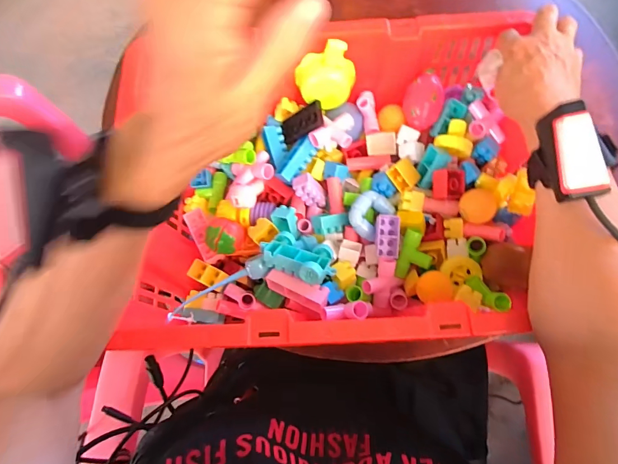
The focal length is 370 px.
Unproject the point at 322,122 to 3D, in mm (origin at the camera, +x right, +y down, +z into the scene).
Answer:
(17, -132, 458)

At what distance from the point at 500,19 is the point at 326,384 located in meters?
0.464

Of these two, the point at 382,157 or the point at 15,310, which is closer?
the point at 15,310

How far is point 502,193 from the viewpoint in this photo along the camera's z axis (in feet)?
1.360

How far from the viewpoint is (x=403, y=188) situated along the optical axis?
1.420ft

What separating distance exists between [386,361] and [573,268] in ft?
0.794

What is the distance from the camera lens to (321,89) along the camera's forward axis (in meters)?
0.460

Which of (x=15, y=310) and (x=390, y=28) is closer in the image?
(x=15, y=310)

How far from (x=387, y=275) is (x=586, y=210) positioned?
0.199 metres

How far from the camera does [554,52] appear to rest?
1.149ft

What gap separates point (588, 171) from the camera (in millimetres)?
266

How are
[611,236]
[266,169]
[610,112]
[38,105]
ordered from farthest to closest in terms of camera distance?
[38,105], [610,112], [266,169], [611,236]

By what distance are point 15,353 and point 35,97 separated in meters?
0.569

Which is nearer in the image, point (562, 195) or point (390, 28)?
point (562, 195)

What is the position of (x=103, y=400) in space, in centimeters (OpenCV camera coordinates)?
(-22.7, 18.6, 40.8)

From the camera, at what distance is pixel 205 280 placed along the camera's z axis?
0.452 m

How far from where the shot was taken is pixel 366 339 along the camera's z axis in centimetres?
30.7

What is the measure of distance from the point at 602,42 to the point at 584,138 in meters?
0.459

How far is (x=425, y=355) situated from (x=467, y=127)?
27.8 centimetres

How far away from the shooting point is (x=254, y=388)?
0.418 metres

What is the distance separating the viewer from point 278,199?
47.1 centimetres

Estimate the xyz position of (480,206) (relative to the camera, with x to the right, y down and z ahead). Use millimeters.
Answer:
(190, -28, 410)

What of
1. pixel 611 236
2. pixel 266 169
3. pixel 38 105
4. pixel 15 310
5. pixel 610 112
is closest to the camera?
pixel 15 310
